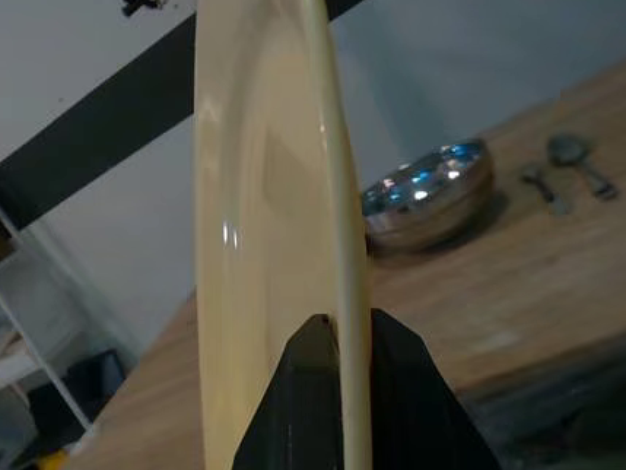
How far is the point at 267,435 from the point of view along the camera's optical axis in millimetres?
72

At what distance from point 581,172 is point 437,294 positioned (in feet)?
0.61

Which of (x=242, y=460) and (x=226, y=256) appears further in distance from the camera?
(x=226, y=256)

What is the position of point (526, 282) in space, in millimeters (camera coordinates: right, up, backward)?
(162, -37, -460)

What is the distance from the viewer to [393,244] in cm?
62.1

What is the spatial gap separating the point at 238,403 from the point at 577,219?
392 mm

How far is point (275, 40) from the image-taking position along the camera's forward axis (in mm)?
143

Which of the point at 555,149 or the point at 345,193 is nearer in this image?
the point at 345,193

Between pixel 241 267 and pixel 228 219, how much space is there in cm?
1.9

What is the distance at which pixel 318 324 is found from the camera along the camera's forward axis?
9.3 cm

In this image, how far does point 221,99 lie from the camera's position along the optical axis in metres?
0.19

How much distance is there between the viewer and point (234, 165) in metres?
0.20

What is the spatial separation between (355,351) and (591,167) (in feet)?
1.87

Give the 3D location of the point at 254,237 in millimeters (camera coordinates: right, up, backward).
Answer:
(-18, -1, -184)

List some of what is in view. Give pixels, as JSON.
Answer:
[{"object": "plate", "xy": [264, 216]}]

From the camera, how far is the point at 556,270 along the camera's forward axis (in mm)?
451

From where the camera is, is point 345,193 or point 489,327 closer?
point 345,193

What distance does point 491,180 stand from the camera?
0.59 metres
